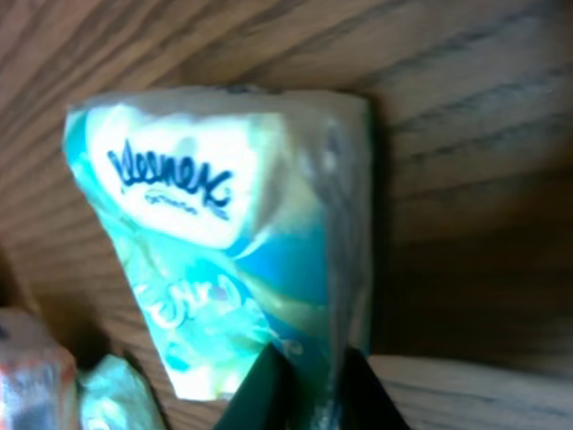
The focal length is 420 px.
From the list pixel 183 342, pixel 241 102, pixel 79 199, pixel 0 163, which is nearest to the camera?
pixel 241 102

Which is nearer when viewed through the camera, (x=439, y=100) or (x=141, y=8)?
(x=439, y=100)

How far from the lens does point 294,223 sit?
62 millimetres

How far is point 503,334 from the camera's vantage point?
79 mm

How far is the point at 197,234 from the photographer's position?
7.0cm

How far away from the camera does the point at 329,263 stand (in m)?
0.066

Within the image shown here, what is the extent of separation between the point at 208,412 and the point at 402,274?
10.8 cm

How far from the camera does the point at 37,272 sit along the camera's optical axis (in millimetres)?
193

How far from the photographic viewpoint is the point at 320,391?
0.075 m

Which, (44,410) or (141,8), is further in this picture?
(44,410)

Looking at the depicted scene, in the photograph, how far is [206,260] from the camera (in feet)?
0.249

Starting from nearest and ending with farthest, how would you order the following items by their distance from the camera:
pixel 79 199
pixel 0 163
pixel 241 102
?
1. pixel 241 102
2. pixel 79 199
3. pixel 0 163

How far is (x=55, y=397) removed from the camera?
16.1 cm

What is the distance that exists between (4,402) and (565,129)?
0.602ft

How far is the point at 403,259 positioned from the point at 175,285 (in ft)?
0.156

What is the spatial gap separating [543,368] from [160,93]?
91 millimetres

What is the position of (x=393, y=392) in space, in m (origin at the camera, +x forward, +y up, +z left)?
(0.102, -0.045, -0.027)

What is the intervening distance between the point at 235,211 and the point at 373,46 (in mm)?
38

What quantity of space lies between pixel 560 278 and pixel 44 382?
17.0cm

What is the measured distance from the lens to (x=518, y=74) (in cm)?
6.1

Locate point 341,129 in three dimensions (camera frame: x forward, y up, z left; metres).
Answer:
(0.065, 0.013, -0.009)

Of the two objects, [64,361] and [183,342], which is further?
[64,361]

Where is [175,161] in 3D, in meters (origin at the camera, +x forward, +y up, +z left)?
(0.067, 0.008, 0.017)
